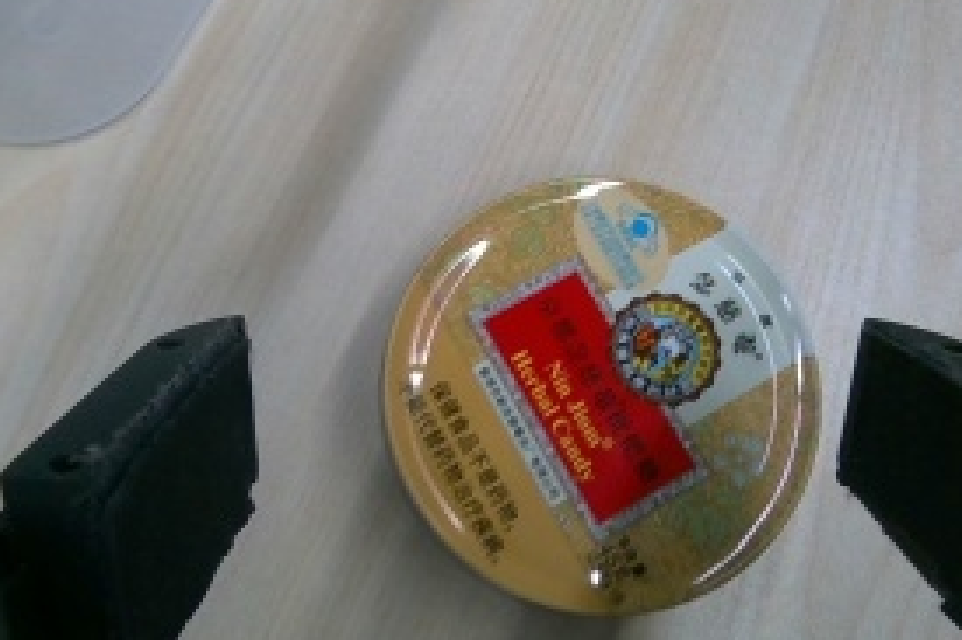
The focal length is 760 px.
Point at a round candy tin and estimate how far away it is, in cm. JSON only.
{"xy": [603, 365], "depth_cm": 12.2}
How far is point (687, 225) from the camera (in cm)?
12.8
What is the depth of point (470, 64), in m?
0.161
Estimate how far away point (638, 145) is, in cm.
15.8
